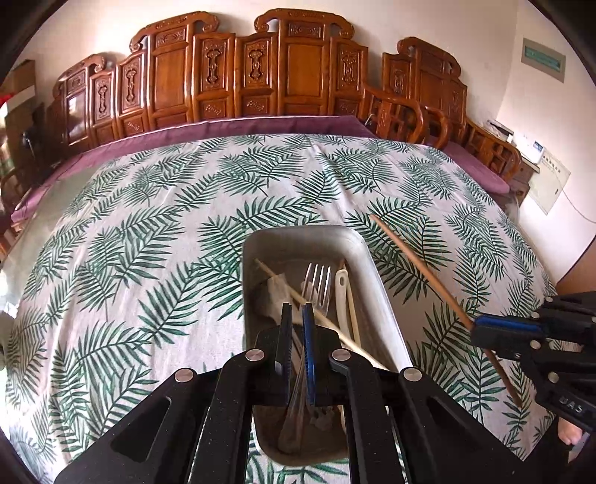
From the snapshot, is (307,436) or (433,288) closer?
(307,436)

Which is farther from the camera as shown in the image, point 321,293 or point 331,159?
point 331,159

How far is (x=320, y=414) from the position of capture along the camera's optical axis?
0.162 metres

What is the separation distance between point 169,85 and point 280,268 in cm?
123.5

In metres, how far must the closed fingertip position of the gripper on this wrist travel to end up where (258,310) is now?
0.093

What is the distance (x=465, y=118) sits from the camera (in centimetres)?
106.0

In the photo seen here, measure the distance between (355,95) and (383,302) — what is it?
1.235 m

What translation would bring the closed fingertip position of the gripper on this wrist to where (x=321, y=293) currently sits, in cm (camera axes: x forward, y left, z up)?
(9.3, -2.3, -0.5)

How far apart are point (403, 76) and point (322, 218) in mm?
1303

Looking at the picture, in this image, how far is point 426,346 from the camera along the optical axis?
20.9cm

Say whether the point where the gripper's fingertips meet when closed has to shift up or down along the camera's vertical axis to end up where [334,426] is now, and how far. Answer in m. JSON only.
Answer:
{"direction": "down", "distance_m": 0.115}

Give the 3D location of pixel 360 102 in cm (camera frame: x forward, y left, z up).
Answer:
(102.5, -34.1, 82.4)

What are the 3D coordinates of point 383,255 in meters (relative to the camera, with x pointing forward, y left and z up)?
(0.291, -0.114, -0.002)

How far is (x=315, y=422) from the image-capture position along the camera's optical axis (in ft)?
0.518

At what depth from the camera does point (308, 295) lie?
22.0 cm

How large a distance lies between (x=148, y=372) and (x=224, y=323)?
0.099 metres

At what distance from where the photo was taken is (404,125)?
28.87 inches

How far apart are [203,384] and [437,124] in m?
1.031

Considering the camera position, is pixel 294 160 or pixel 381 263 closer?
pixel 381 263

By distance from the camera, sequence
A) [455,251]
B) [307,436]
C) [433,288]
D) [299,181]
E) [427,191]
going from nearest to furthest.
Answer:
[307,436] → [433,288] → [455,251] → [299,181] → [427,191]

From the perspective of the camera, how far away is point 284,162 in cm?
43.4

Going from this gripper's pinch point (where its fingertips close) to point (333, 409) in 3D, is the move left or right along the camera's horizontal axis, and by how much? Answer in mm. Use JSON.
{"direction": "right", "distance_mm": 32}

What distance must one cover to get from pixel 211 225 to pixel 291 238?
0.133 metres

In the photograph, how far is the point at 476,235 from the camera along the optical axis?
34.6 centimetres

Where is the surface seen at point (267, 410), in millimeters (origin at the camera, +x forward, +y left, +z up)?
(161, 26, -133)

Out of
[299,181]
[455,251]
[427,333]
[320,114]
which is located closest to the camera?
[427,333]

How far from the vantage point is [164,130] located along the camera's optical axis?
87.6 centimetres
